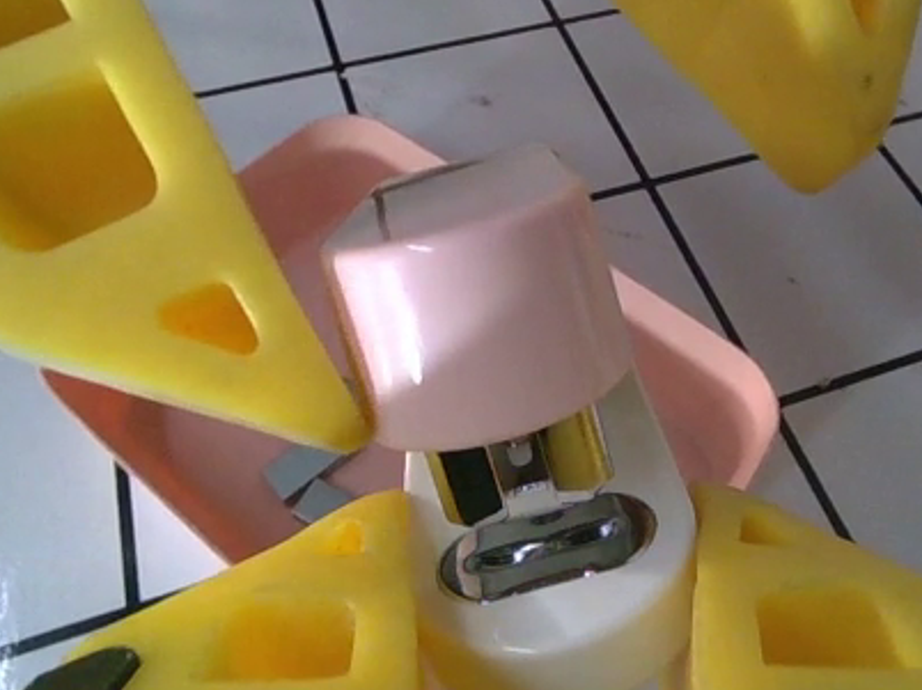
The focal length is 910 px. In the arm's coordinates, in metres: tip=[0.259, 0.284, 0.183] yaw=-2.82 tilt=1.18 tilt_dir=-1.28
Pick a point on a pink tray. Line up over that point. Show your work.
Pink tray: at (200, 464)
Spot straight below the gripper: (549, 554)
Offset right in the picture ≈ -0.091 m
Offset up in the picture ≈ 0.087 m
Picture right, in the arm's axes = (cos(yaw), sin(yaw)) = (cos(-2.82), sin(-2.82)) = (-0.949, -0.316)
Picture up, in the arm's axes = (-sin(yaw), cos(yaw)) = (0.316, -0.949)
Move = offset right × picture right + offset up × picture up = -0.091 × (-0.949, -0.316) + 0.087 × (0.316, -0.949) = (0.114, -0.054) m
Goal = tip + move = (0.259, 0.284) + (0.114, -0.054) = (0.373, 0.230) m
Length of the move = √(0.114² + (-0.054)²) = 0.126 m
Lined up to begin with (within 0.02 m)? 0.126 ≥ 0.02, so no
